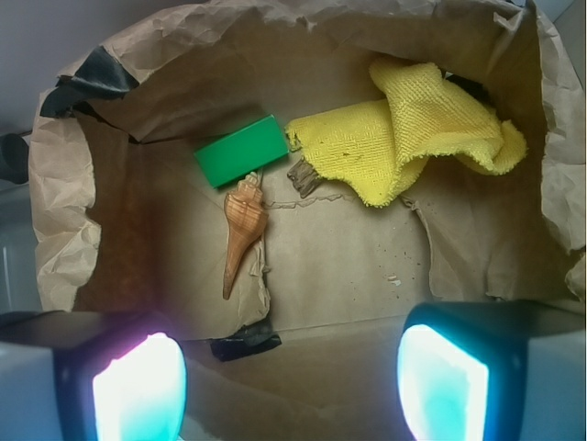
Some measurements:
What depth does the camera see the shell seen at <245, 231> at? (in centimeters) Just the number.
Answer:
19.5
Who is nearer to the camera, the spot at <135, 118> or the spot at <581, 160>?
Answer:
spot at <581, 160>
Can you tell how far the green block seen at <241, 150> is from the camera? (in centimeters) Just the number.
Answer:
20.9
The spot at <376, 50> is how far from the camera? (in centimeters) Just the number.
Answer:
18.6
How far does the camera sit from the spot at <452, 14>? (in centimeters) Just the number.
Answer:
12.5
